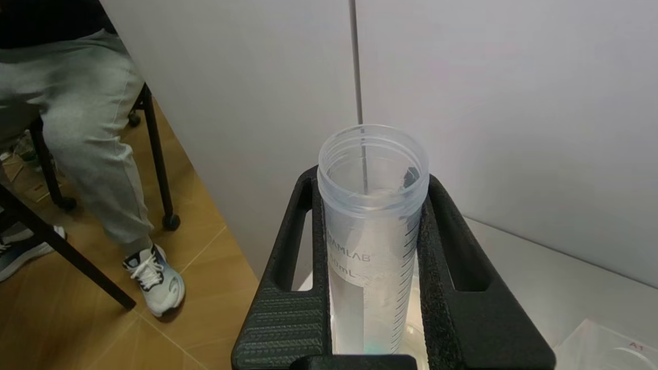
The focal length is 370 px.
Given the emptied test tube located at (368,238) and the spot at (525,177), return the one farther from the camera.
Answer: The spot at (525,177)
Give me the range from the camera to the spot at (592,79).
Answer: Approximately 21.9 cm
Where along the depth axis is the spot at (78,284), counting from the camera?
Answer: Approximately 132.1 cm
